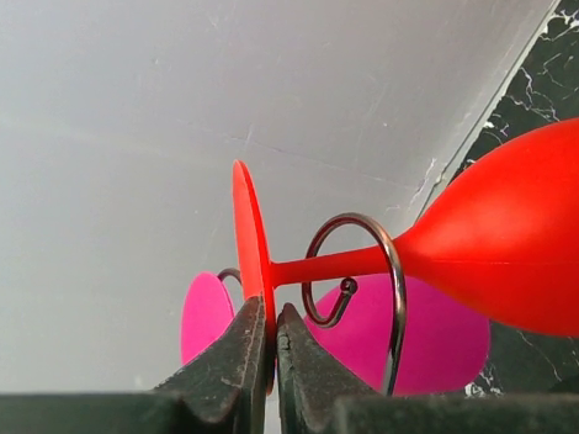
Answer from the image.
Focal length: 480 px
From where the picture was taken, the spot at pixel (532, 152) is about 15.7cm away.
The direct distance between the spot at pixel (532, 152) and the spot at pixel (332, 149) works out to 37.6cm.
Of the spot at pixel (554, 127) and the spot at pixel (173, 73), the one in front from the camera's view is the spot at pixel (554, 127).
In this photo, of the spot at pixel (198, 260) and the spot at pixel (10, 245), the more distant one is the spot at pixel (198, 260).
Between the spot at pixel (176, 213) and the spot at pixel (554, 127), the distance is 40.3cm.
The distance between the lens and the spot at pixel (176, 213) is 51.1cm.
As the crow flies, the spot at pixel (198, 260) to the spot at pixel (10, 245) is 19.3cm.
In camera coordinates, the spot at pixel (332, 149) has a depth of 52.8cm.
